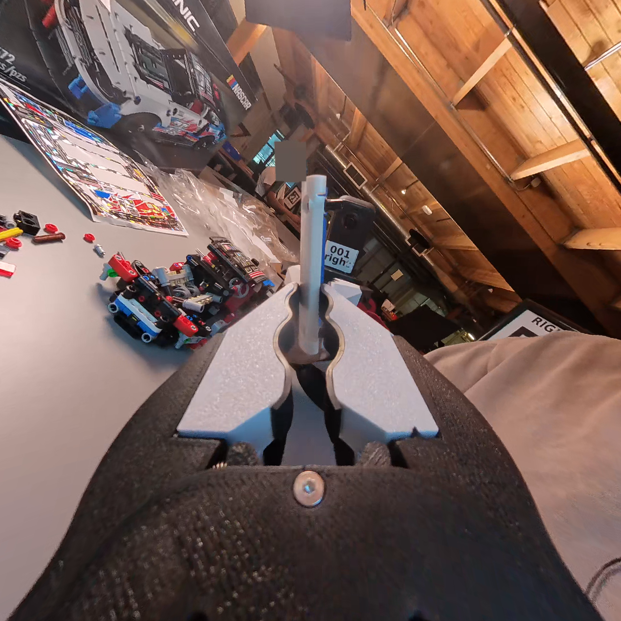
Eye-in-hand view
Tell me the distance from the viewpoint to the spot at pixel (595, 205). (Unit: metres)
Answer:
Around 3.112 metres
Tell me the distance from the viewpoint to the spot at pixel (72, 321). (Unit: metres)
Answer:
Around 0.171 metres
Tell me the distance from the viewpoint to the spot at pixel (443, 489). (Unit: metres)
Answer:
Around 0.051 metres
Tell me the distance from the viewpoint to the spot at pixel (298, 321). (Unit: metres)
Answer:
Around 0.139 metres
